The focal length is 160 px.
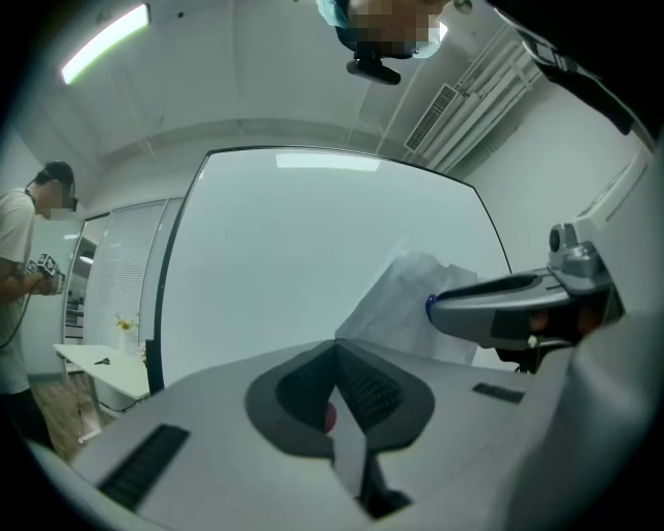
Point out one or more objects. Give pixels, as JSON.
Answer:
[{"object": "sheet", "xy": [399, 306]}]

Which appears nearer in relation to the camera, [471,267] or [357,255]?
[357,255]

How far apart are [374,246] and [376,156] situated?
372 millimetres

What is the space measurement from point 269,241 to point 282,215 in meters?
0.072

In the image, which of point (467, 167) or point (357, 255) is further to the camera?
point (467, 167)

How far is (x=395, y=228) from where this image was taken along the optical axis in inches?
15.08

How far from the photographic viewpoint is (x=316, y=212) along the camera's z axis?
0.360 meters

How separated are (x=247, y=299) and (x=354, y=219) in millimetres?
293

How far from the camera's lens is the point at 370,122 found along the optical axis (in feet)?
4.644

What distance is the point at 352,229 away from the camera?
356 millimetres

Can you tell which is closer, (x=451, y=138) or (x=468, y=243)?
(x=468, y=243)

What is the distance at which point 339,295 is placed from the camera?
304 mm

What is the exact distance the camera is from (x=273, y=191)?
36.2 cm

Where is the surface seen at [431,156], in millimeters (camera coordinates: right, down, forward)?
(1141, -1273, 1446)

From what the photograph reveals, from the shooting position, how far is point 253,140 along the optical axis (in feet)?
4.762

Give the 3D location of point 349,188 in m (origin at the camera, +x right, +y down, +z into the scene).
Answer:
(0.042, -0.209, 0.402)

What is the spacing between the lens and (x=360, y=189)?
40.8 cm

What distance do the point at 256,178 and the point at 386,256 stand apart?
393 mm
